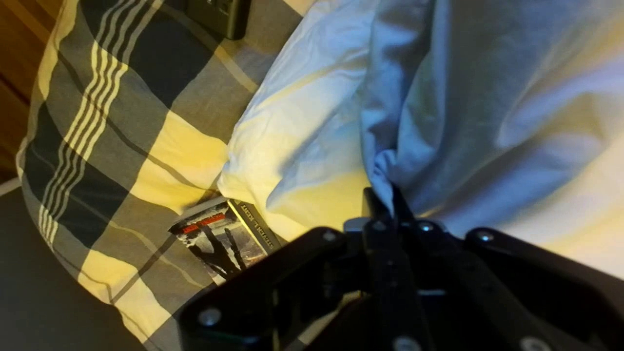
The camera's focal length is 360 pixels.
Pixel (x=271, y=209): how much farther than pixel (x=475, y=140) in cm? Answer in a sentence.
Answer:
Along the viewing axis, pixel (x=271, y=209) lies beyond pixel (x=475, y=140) by 10.6 cm.
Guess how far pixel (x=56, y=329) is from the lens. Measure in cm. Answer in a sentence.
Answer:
The estimated depth of pixel (x=56, y=329) from the camera is 118.7 cm.
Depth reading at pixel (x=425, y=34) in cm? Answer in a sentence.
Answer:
Along the camera's viewing axis, pixel (x=425, y=34) is 16.0 cm out.
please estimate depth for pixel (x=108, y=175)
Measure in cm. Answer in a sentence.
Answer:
Seen from the camera, pixel (x=108, y=175) lies at a depth of 43.1 cm.
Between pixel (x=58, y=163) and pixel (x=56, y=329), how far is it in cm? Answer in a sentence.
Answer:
distance from pixel (x=56, y=329) to pixel (x=58, y=163) is roughly 104.0 cm
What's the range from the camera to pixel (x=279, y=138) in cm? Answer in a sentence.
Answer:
In camera coordinates, pixel (x=279, y=138) has a depth of 27.0 cm.
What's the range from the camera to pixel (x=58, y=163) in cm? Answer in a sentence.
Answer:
From the lens, pixel (x=58, y=163) is about 46.0 cm away.
